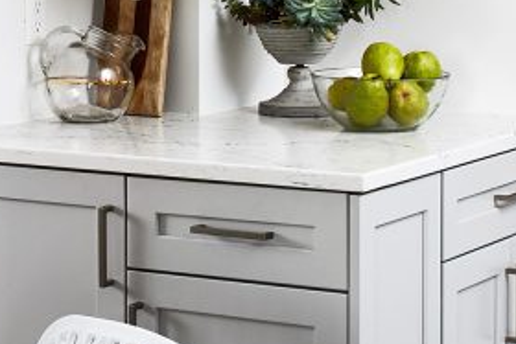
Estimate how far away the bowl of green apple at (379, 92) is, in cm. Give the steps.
Opposite edges: (311, 79), (446, 79)
Actual size ≈ 26.3 cm
Size in the image = 446 - 311 = 135 px
Focal length ≈ 1910 px
Depth = focal length × actual size / size in the image = 1910 × 26.3 / 135 = 372.1 cm
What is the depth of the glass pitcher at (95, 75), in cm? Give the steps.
Opposite edges: (36, 50), (140, 50)
Actual size ≈ 21.5 cm
Size in the image = 140 - 36 = 104 px
Depth = focal length × actual size / size in the image = 1910 × 21.5 / 104 = 394.9 cm
